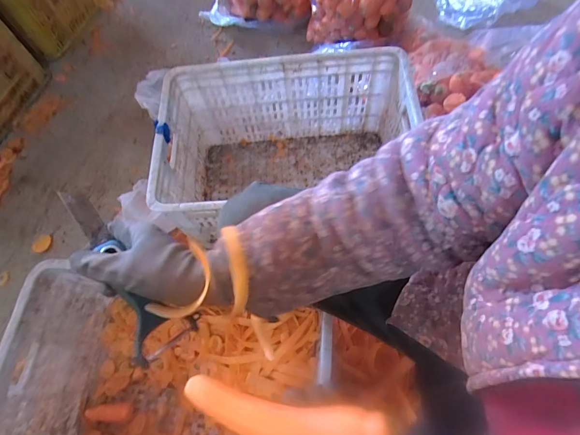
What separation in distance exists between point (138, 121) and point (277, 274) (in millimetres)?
1062

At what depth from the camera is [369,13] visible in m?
0.94

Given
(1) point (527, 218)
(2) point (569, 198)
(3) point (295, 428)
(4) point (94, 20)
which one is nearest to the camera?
(2) point (569, 198)

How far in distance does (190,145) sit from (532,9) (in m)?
1.26

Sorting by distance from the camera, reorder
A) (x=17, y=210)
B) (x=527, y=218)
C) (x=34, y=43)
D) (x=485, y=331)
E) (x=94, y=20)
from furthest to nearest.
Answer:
(x=94, y=20) > (x=34, y=43) > (x=17, y=210) > (x=485, y=331) > (x=527, y=218)

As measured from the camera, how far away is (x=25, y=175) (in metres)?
1.14

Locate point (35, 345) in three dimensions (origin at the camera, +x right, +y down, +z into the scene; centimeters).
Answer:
(-46.2, 23.1, 61.9)

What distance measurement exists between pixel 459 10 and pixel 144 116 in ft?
3.64

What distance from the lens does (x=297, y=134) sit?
3.320ft

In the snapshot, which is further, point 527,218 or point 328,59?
point 328,59

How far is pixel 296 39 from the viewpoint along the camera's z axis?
126.0 centimetres

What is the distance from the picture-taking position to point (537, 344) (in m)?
0.19

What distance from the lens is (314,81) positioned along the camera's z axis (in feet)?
2.73

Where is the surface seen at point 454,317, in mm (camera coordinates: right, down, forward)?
(156, 96, 326)

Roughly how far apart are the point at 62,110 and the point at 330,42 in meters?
0.94

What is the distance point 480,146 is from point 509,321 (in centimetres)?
10.9

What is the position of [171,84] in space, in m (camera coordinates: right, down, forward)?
(-0.282, -0.317, 0.815)

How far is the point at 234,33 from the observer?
1348mm

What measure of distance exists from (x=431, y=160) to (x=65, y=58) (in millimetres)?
1682

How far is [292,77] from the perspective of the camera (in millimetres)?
830

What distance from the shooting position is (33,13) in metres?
1.29

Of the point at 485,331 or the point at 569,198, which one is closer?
the point at 569,198
